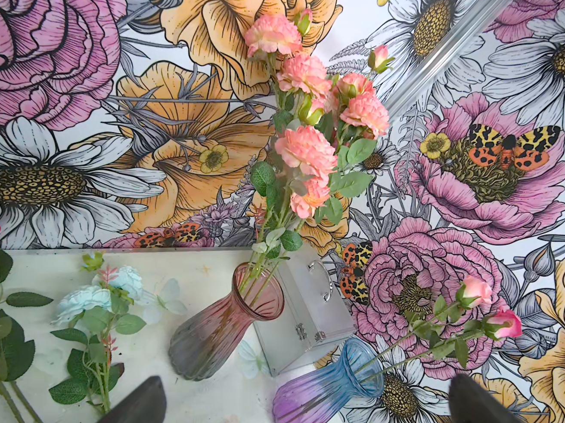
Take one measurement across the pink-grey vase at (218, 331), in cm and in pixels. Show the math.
Real span ≈ 23.2 cm
Edge pixels: (178, 373), (271, 277)
Apparent span = √((271 − 178)² + (373 − 277)²) = 134 px
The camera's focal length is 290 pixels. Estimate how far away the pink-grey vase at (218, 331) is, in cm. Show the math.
Distance = focal length × real span / apparent span = 290 × 23.2 / 134 = 50.2 cm
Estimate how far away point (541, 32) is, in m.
0.583
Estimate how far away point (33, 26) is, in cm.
29.0
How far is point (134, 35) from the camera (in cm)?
34.2
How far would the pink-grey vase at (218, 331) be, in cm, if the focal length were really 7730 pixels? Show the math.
Distance = focal length × real span / apparent span = 7730 × 23.2 / 134 = 1338.3 cm
